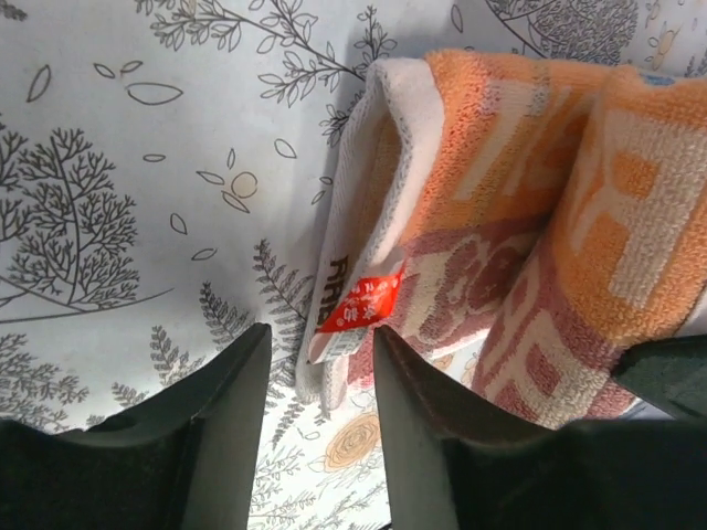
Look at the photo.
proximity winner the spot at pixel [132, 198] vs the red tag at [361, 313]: spot at pixel [132, 198]
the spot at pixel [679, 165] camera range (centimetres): 10.9
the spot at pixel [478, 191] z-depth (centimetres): 16.6
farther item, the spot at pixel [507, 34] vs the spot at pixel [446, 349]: spot at pixel [446, 349]
